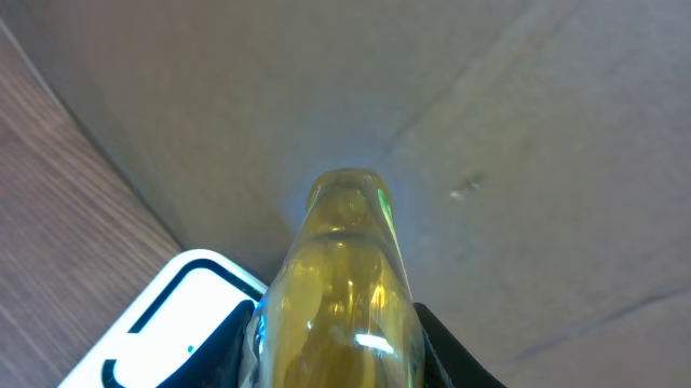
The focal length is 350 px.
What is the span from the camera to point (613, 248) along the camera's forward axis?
0.531 ft

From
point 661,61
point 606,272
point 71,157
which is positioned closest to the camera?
point 661,61

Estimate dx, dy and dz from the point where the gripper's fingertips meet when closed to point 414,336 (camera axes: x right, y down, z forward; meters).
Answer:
(0.017, -0.002, -0.015)

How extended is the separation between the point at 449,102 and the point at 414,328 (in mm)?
130

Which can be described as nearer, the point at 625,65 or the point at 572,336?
the point at 625,65

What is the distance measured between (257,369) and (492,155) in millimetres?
149

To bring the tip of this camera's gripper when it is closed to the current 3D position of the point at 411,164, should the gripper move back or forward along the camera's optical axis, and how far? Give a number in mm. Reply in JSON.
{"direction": "forward", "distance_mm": 104}

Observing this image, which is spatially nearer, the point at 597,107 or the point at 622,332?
the point at 597,107

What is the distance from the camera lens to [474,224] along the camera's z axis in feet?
0.626

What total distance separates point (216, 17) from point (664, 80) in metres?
0.256

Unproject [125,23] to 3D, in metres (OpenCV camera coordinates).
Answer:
(-0.189, -0.148, 0.302)

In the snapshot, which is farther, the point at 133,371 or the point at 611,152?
the point at 133,371

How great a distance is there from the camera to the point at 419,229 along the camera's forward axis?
209mm

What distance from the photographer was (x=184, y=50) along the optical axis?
0.273 m

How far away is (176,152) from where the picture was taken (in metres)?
0.305

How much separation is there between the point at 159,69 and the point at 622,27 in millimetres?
311

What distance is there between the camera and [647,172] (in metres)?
0.147

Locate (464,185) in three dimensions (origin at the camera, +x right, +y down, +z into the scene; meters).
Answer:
(0.066, -0.003, 0.187)

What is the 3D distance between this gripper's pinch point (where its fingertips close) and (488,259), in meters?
0.127

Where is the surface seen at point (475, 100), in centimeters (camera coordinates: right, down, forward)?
(6.6, -4.5, 17.2)

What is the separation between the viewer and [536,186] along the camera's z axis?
170 mm

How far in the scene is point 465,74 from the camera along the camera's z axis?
0.558 ft

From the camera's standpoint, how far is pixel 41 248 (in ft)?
0.840

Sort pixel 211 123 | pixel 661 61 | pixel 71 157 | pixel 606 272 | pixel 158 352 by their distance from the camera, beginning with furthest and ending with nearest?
pixel 71 157 > pixel 211 123 > pixel 158 352 > pixel 606 272 > pixel 661 61

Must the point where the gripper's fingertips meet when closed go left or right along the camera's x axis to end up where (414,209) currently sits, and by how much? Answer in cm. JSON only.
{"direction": "right", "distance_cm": 4.3}

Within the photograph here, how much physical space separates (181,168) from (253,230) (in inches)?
3.56

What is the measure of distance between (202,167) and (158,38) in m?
0.112
